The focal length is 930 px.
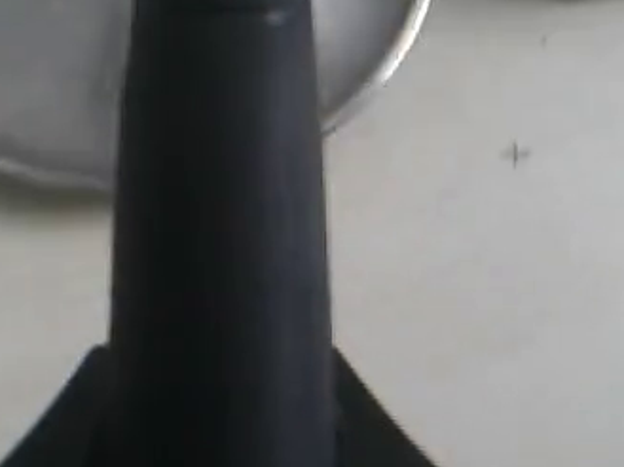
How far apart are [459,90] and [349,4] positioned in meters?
0.046

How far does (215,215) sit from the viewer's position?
7.8cm

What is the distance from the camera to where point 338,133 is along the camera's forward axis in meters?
0.294

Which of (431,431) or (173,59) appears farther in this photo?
(431,431)

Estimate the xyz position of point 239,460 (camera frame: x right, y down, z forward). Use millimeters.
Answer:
(-6, 18, 75)

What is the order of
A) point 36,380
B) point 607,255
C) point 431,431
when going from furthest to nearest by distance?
point 607,255 > point 431,431 > point 36,380

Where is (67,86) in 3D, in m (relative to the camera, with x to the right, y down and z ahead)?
(-0.074, -0.044, 0.274)

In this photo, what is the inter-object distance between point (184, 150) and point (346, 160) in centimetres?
21.5

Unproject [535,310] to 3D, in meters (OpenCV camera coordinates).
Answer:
(0.067, 0.023, 0.296)

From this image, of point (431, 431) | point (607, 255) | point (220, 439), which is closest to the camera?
point (220, 439)

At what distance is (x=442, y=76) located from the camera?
30.6 centimetres

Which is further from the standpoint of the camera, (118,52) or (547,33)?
(547,33)

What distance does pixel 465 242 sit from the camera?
0.295 metres

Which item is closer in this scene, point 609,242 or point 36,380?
point 36,380

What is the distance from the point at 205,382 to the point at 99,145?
8.01 inches

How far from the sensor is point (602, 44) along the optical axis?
32.2 centimetres

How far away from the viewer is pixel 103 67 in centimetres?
27.8

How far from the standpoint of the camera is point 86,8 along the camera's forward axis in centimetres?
28.1

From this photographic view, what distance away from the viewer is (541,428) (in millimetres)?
288

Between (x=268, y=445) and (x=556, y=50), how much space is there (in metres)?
0.267

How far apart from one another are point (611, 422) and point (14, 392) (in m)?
0.174

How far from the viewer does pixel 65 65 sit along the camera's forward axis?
27.6 centimetres
